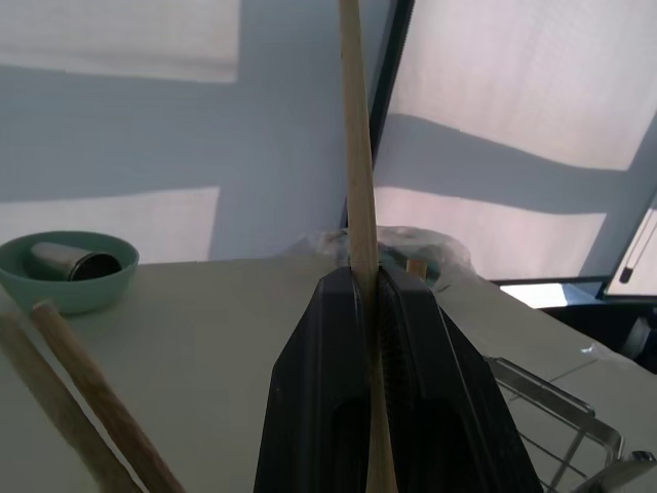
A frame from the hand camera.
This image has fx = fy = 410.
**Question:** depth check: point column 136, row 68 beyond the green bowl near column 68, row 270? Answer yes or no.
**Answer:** yes

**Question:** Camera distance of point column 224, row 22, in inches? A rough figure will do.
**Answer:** 27 inches

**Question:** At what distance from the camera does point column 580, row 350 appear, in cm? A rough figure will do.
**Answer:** 61 centimeters

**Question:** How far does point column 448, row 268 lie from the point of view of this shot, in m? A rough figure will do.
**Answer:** 0.64 meters

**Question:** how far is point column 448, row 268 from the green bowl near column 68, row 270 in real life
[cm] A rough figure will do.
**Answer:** 51 centimeters

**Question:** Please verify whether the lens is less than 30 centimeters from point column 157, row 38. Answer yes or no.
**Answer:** no

